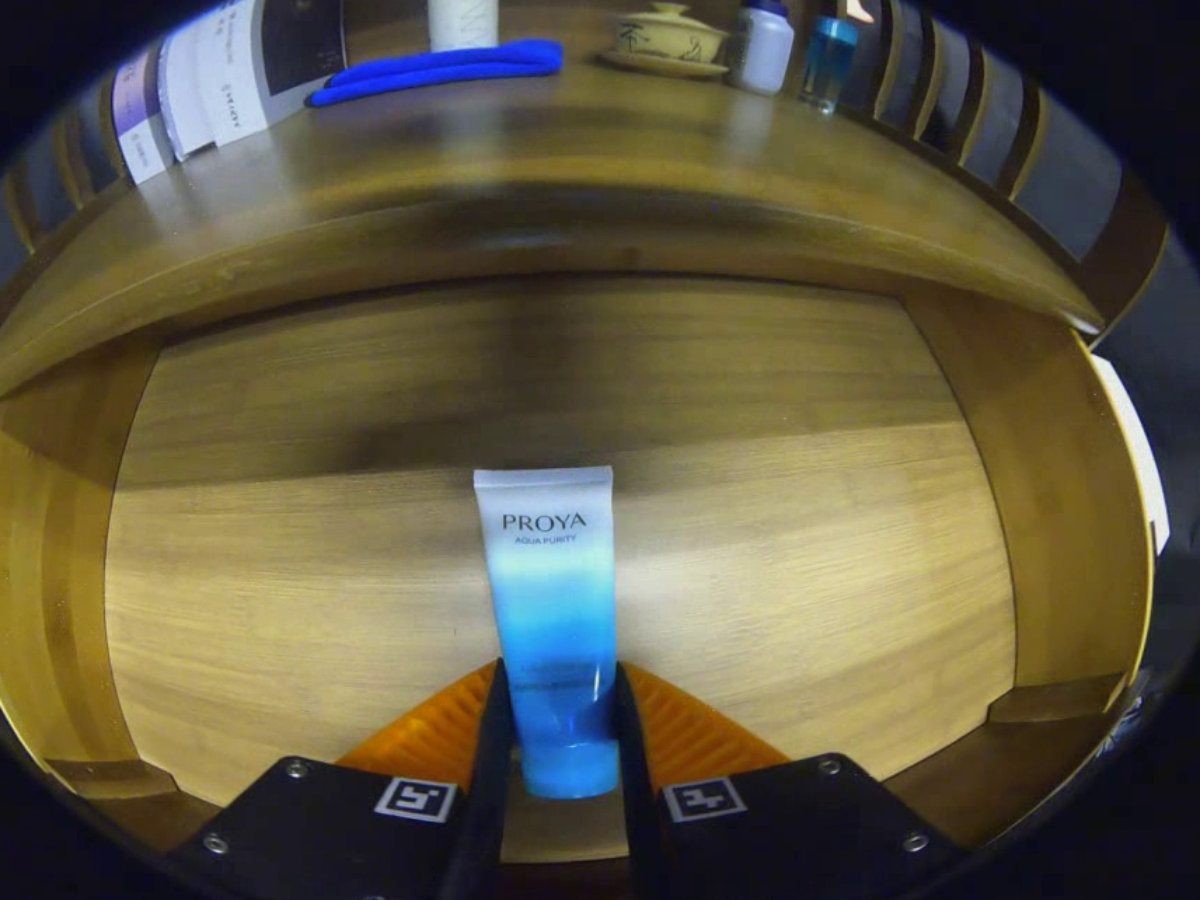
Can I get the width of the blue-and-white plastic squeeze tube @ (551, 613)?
The blue-and-white plastic squeeze tube @ (551, 613) is approximately 3.4 centimeters in width.

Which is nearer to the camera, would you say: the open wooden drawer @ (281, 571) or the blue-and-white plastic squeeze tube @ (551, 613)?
Looking at the open wooden drawer @ (281, 571) and the blue-and-white plastic squeeze tube @ (551, 613), what sits nearer the lens is the blue-and-white plastic squeeze tube.

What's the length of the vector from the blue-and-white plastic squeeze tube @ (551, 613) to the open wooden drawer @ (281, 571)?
Between the blue-and-white plastic squeeze tube @ (551, 613) and the open wooden drawer @ (281, 571), the distance is 11.3 centimeters.

